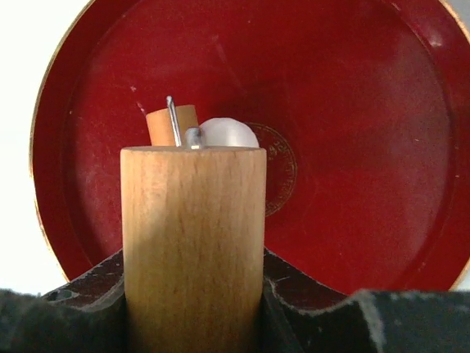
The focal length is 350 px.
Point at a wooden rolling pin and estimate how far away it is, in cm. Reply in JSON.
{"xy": [192, 190], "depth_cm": 7.3}
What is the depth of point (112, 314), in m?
0.067
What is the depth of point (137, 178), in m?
0.076
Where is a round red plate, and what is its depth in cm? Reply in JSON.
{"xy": [344, 68], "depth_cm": 23.4}
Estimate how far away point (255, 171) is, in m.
0.080
